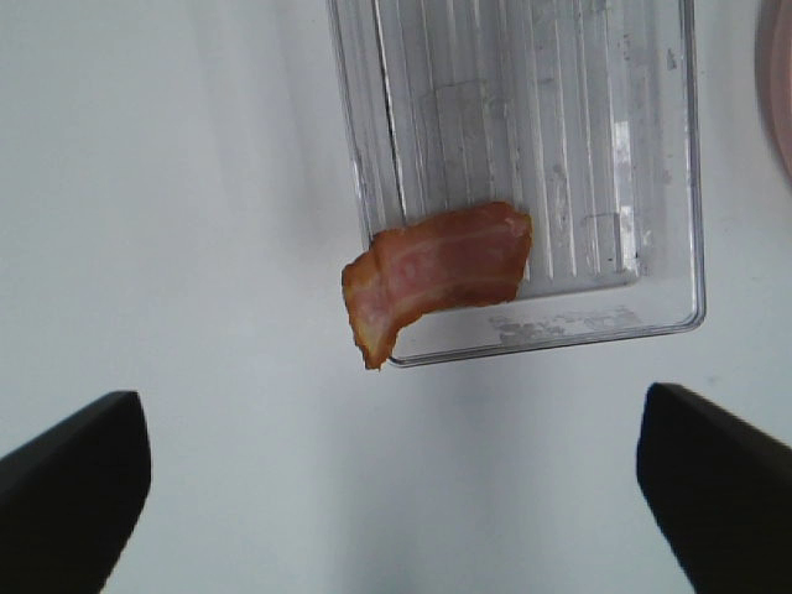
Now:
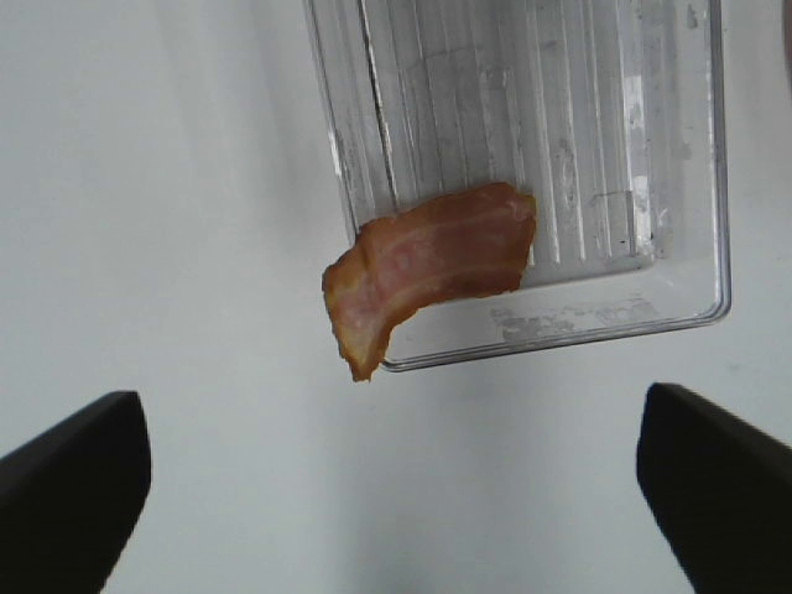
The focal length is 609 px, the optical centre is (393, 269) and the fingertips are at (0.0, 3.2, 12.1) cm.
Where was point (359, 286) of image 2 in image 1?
[372, 286]
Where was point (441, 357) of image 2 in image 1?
[443, 355]
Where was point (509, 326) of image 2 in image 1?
[505, 330]
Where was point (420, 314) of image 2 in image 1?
[423, 320]
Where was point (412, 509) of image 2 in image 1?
[409, 508]
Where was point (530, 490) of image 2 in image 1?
[522, 490]
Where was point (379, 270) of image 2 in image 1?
[389, 275]
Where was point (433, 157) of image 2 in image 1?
[440, 178]
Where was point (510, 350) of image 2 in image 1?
[507, 350]
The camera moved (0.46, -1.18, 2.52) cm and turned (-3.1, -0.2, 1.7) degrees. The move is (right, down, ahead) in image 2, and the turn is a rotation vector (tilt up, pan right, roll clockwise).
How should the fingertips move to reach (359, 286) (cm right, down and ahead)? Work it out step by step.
Match in image 1: (372, 286)
Lens distortion: small
Corrected for the turn = (372, 286) rotated by (3.1, 0.2, -1.7) degrees = (374, 254)
Parallax in y = 254 − 286 = -32 px
Pixels from centre = 254 − 269 = -15 px
Depth = (focal length × move down − pixels from centre × move ahead) ÷ parallax = (609 × (-1.18) − (-15) × 2.52) ÷ (-32) = (-718.62 − (-37.8)) ÷ (-32) = -680.82 ÷ (-32) = 21.3 cm
Right of the camera = (x − centre x) × depth ÷ focal length = (359 − 393) × 21.3 ÷ 609 = -1.2 cm
Down from the camera = (y − centre y) × depth ÷ focal length = (286 − 269) × 21.3 ÷ 609 = 0.6 cm
Offset = (right, down, depth) − fingertips = (-1.2, 0.6, 21.3) − (0.0, 3.2, 12.1) = (-1.2, -2.6, 9.2) cm
Between the fingers? no
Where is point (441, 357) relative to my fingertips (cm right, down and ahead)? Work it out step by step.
Match in image 1: (443, 355)
Lens distortion: small
Corrected for the turn = (443, 355) rotated by (3.1, 0.2, -1.7) degrees = (447, 320)
Parallax in y = 320 − 357 = -37 px
Pixels from centre = 320 − 269 = 51 px
Depth = (focal length × move down − pixels from centre × move ahead) ÷ parallax = (609 × (-1.18) − 51 × 2.52) ÷ (-37) = (-718.62 − 128.52) ÷ (-37) = -847.14 ÷ (-37) = 22.9 cm
Right of the camera = (x − centre x) × depth ÷ focal length = (441 − 393) × 22.9 ÷ 609 = 1.8 cm
Down from the camera = (y − centre y) × depth ÷ focal length = (357 − 269) × 22.9 ÷ 609 = 3.3 cm
Offset = (right, down, depth) − fingertips = (1.8, 3.3, 22.9) − (0.0, 3.2, 12.1) = (1.8, 0.1, 10.8) cm
Between the fingers? no
